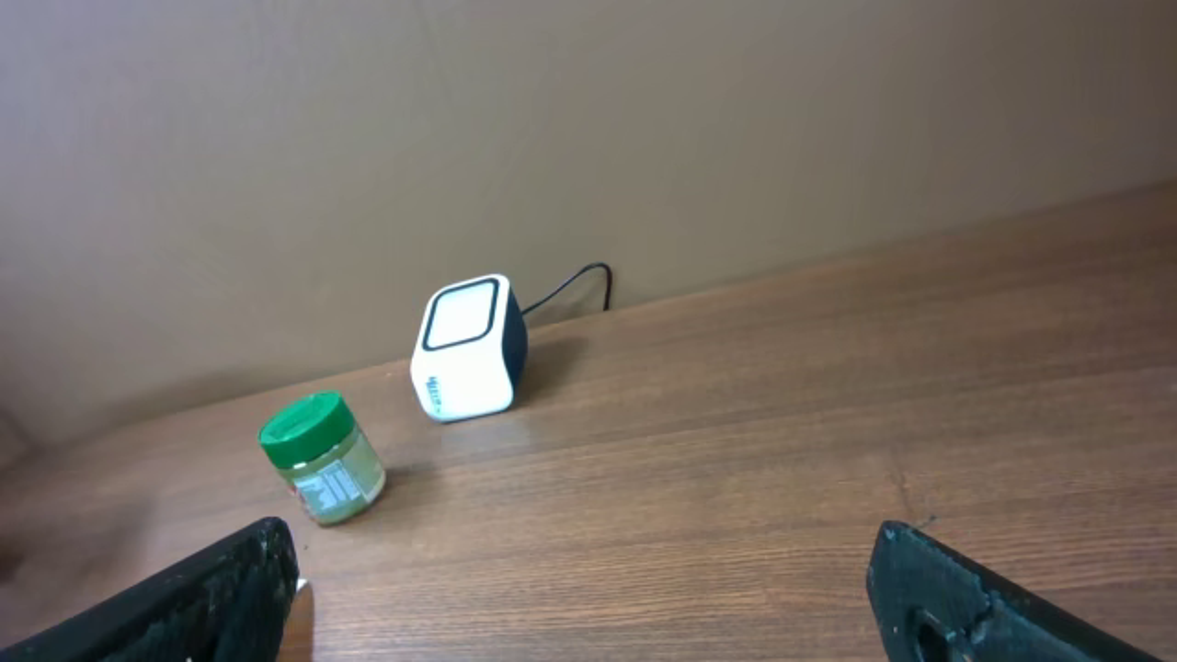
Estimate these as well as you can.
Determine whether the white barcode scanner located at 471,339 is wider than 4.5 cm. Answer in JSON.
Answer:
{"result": true}
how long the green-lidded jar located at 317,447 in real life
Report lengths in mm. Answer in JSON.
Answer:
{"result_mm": 98}
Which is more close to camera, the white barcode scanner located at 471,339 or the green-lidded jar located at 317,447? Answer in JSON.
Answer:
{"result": "green-lidded jar"}
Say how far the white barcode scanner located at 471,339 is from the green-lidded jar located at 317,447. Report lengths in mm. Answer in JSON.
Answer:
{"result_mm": 154}
